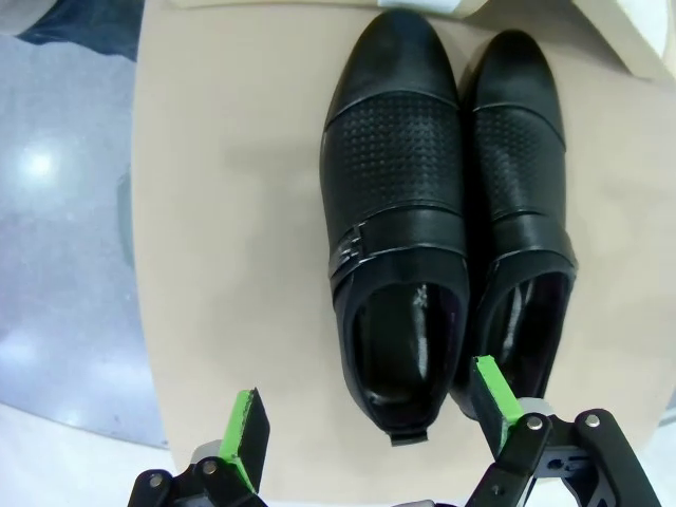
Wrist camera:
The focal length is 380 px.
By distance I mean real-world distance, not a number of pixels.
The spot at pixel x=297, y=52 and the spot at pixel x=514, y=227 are 7.4 in apart.
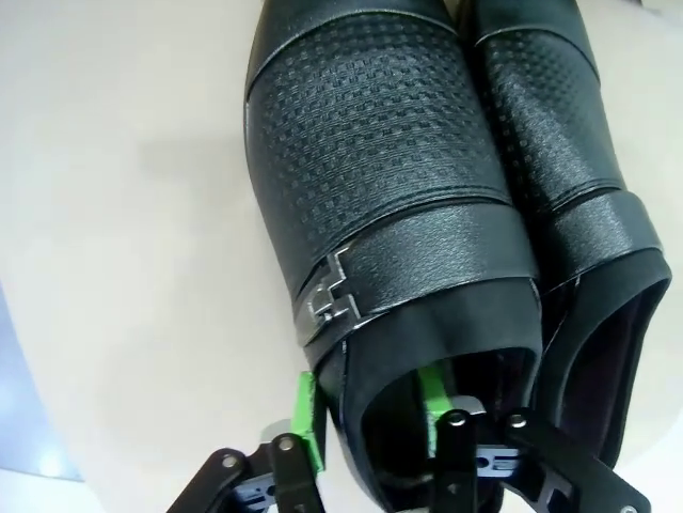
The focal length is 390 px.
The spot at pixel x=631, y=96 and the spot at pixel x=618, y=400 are 7.8 in apart.
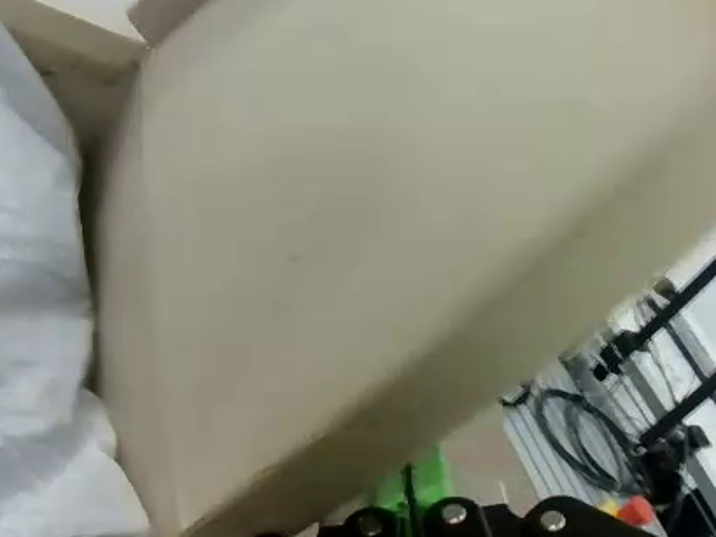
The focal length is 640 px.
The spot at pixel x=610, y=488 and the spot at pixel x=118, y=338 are 31.8 in apart.
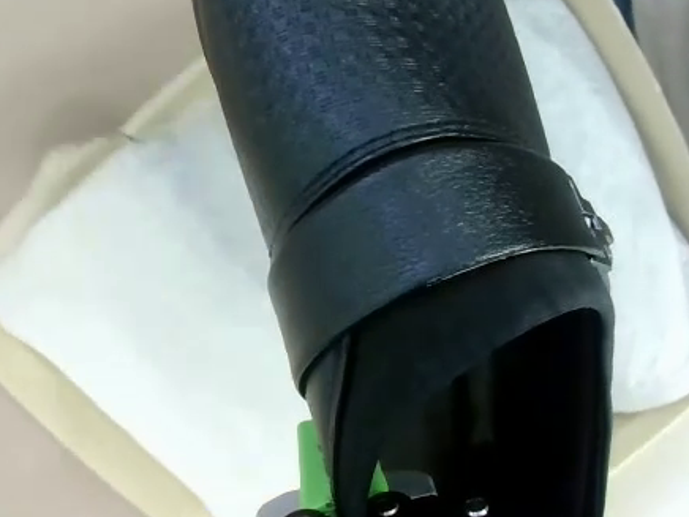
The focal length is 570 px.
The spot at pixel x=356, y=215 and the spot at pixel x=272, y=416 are 9.0 in apart.
